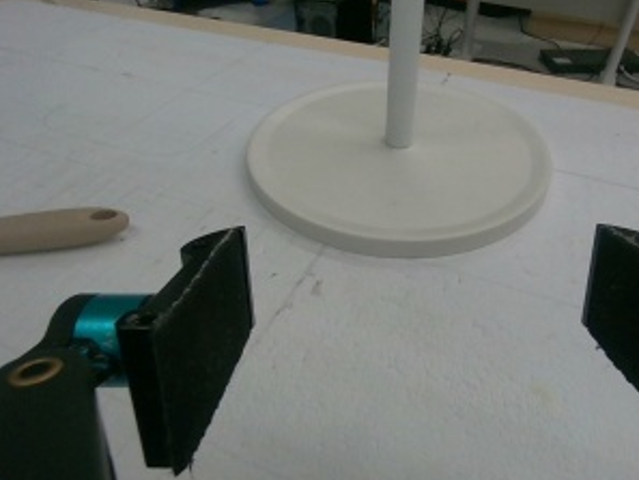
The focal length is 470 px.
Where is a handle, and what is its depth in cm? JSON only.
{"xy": [74, 227], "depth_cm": 25.0}
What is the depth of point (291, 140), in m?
0.326
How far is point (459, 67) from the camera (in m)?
0.464
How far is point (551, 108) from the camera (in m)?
0.397
